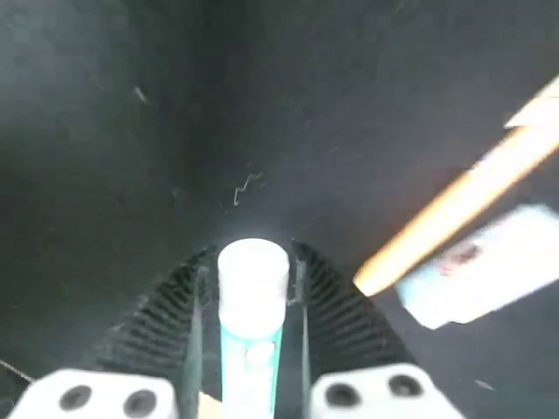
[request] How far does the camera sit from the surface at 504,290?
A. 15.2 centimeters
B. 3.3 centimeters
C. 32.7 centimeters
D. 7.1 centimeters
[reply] A. 15.2 centimeters
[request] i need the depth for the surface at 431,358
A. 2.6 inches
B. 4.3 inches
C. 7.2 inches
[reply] C. 7.2 inches
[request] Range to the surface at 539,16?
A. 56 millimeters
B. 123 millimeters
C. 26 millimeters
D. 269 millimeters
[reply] B. 123 millimeters
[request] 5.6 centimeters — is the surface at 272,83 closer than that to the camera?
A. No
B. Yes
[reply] A. No
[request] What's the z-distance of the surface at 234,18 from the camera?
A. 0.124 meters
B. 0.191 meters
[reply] A. 0.124 meters
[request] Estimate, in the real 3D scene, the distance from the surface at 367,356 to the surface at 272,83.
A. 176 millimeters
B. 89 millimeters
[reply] B. 89 millimeters
